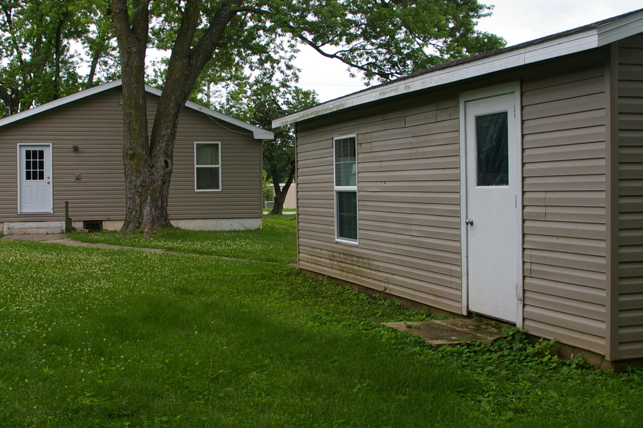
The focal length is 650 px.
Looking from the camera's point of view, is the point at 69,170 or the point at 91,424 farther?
the point at 69,170

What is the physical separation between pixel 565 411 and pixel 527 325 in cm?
162

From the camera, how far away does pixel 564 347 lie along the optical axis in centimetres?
577

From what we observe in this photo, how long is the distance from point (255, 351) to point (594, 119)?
3507mm

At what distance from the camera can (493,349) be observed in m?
6.07

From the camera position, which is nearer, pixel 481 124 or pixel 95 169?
pixel 481 124

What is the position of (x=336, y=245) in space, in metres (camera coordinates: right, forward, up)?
(0.22, 10.09, -0.48)

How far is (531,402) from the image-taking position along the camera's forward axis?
4.80 m

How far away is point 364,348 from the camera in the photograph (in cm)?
609

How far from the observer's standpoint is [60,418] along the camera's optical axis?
418 centimetres

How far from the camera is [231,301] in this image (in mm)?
8209

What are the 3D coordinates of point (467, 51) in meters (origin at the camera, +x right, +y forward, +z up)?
(3.66, 16.52, 4.11)

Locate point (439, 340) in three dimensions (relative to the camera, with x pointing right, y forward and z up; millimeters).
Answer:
(1099, 6209, -1184)

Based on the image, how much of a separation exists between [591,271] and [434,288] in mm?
2397

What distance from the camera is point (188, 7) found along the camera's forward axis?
1702 cm

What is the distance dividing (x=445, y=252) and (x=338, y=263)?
9.28 feet

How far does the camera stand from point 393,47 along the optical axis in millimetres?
17123

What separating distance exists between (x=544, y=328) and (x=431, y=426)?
2114 millimetres

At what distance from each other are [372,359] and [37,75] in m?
28.5

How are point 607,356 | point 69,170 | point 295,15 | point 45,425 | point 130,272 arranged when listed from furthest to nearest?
point 69,170
point 295,15
point 130,272
point 607,356
point 45,425

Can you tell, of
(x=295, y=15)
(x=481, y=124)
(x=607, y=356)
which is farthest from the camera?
(x=295, y=15)

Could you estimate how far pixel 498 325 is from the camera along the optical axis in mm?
6585
